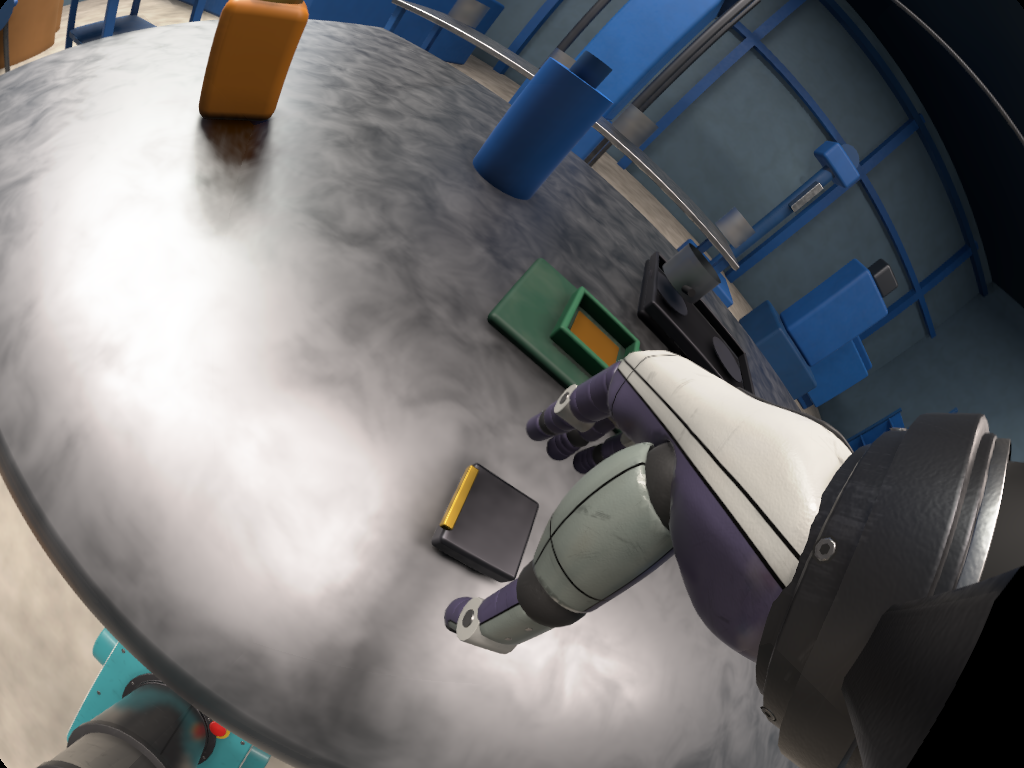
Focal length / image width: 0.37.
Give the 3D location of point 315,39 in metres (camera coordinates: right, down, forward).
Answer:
(-0.378, -0.663, 0.451)

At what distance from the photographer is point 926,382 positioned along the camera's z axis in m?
4.588

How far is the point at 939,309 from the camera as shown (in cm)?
451.0

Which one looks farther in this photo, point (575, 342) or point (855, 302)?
point (855, 302)

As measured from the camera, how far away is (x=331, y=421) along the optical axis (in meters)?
0.192

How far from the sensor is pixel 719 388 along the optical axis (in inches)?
3.26

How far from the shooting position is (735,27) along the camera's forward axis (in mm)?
3534

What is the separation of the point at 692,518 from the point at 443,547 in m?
0.154

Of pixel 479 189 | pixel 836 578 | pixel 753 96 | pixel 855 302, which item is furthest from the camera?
pixel 753 96

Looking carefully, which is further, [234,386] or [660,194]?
[660,194]

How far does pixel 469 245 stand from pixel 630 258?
363mm

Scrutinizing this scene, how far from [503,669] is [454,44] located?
6.045 metres

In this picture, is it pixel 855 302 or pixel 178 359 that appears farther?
pixel 855 302

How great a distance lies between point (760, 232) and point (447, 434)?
4.840m

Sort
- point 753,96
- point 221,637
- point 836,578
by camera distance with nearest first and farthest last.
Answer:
point 836,578 → point 221,637 → point 753,96

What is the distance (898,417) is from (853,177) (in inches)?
181.88

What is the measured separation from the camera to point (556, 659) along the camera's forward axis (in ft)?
0.624

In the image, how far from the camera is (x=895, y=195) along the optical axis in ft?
13.031

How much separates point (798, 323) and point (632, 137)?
3714mm

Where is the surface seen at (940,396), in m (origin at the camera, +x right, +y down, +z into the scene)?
(8.524, 0.249, 4.122)

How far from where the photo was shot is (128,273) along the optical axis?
0.469 feet

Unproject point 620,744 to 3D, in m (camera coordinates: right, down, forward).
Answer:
(0.075, 0.248, 0.172)

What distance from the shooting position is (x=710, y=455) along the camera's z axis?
0.209ft
